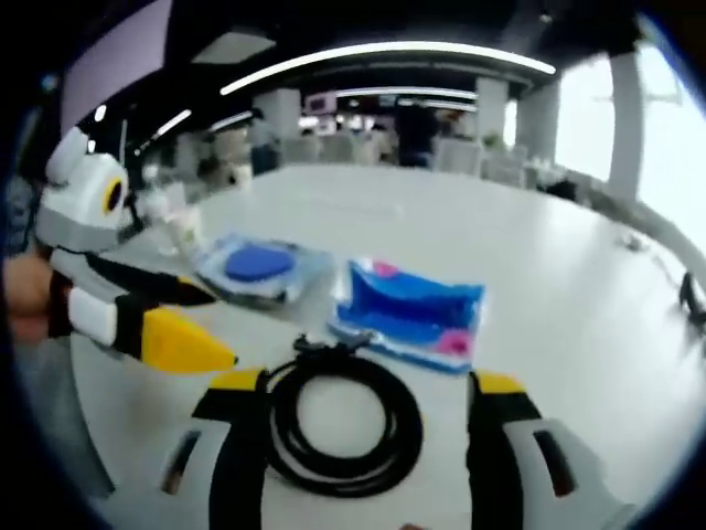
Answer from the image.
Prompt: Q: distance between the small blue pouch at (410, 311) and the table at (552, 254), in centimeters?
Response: about 32.2 cm

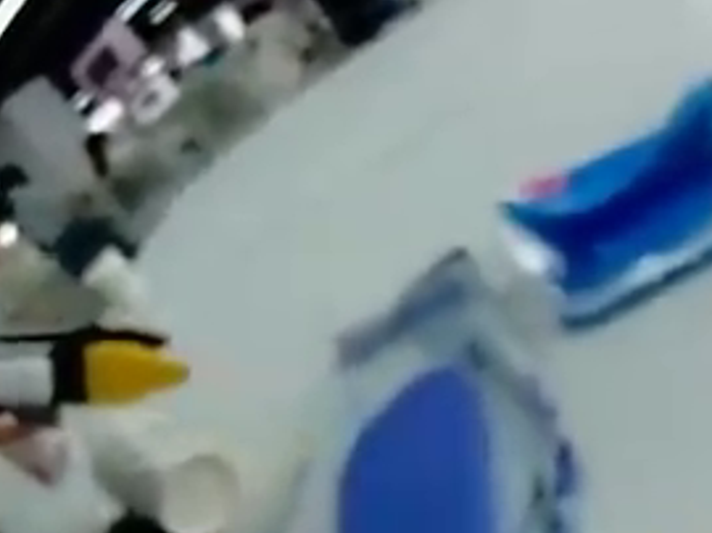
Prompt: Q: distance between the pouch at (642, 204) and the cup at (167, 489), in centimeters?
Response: about 29.4 cm

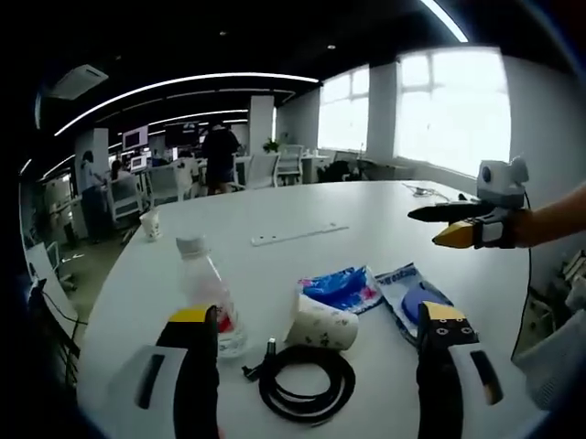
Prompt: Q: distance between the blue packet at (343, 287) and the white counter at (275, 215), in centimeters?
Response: about 43.4 cm

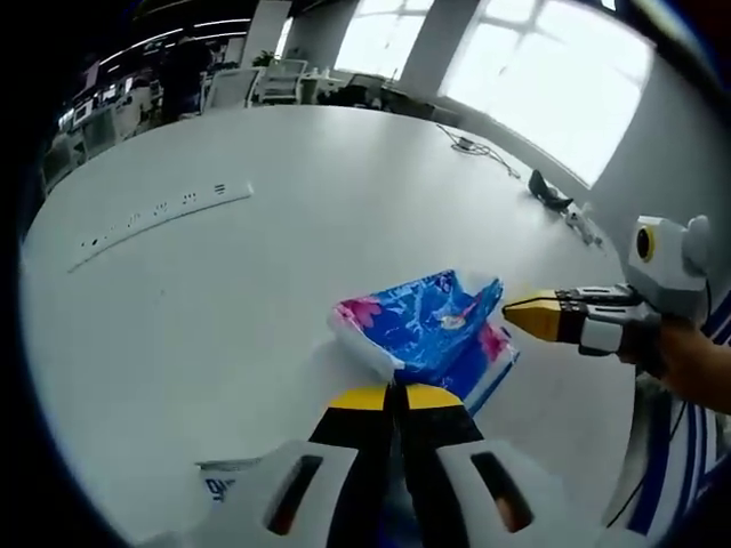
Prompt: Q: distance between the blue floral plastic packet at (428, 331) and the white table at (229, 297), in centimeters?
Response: about 14.8 cm

